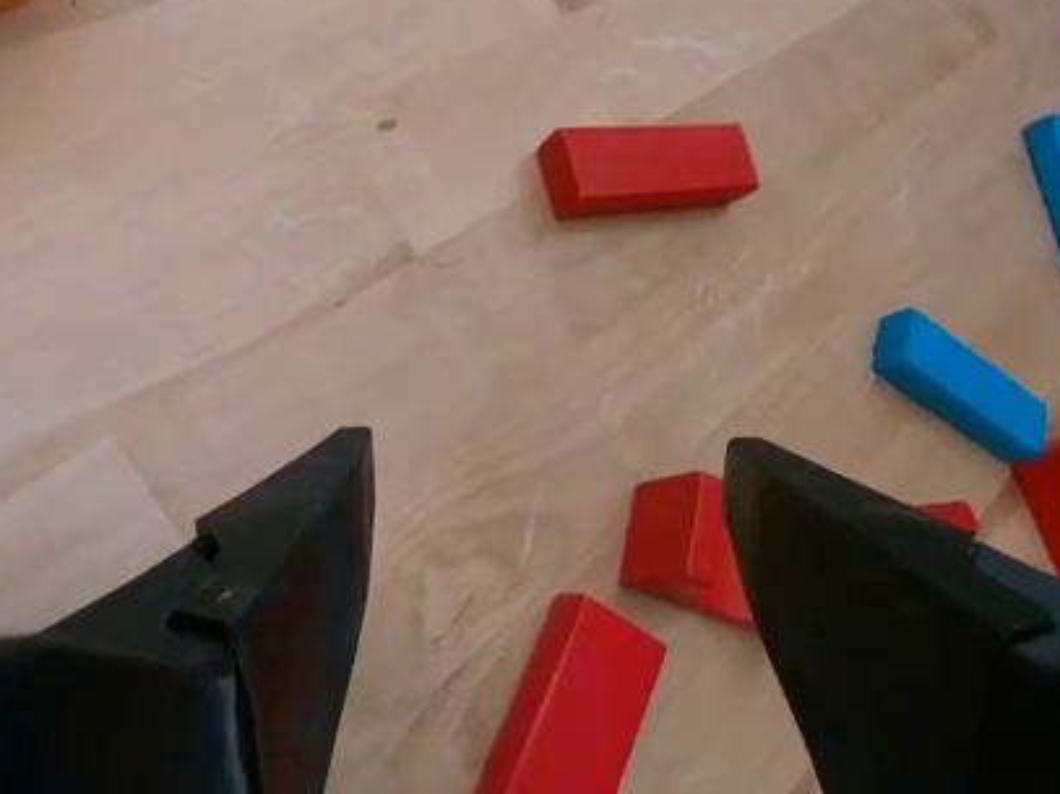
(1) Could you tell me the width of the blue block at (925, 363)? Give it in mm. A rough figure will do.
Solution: 28
